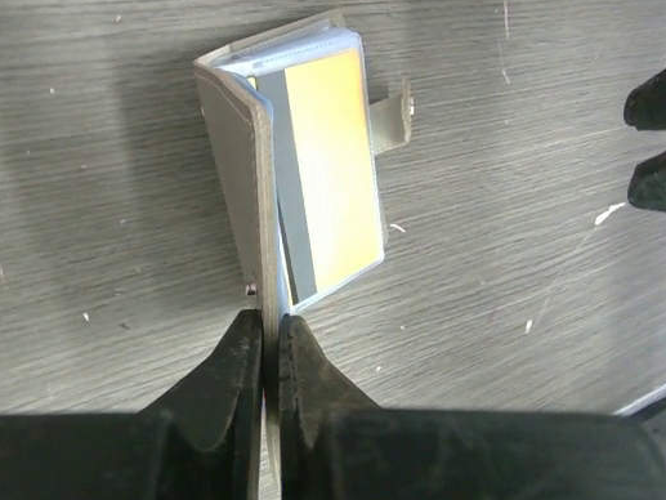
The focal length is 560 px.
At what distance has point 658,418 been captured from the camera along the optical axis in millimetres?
434

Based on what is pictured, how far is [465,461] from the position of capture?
0.033 meters

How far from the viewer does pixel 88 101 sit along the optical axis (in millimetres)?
178

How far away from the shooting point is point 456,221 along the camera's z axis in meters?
0.286

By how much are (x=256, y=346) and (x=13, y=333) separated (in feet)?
0.374

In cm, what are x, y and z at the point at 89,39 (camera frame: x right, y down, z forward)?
(-7.9, -6.9, 17.5)

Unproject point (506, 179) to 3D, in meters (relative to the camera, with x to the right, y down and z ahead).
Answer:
(0.089, -0.036, 0.300)

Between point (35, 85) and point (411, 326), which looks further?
point (411, 326)

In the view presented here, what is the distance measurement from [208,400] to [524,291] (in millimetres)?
276

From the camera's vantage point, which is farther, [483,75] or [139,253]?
[483,75]

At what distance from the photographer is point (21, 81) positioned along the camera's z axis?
16.6cm

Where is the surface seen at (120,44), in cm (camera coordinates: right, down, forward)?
(-7.1, -6.9, 18.0)

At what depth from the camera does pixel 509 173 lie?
30.0cm

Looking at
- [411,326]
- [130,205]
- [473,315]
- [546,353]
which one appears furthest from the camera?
[546,353]

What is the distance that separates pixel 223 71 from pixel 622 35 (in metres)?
0.261

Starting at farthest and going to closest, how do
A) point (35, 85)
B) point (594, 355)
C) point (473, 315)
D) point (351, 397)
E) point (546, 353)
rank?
point (594, 355) > point (546, 353) > point (473, 315) > point (35, 85) > point (351, 397)

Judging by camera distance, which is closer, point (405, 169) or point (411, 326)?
point (405, 169)

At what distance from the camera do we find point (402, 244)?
0.881ft

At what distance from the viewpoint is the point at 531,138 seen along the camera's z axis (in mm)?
303

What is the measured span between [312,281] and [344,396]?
0.126 meters

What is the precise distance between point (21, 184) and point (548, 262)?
27.9 centimetres

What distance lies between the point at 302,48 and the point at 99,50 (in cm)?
6.7

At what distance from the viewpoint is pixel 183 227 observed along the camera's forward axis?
20.6 cm
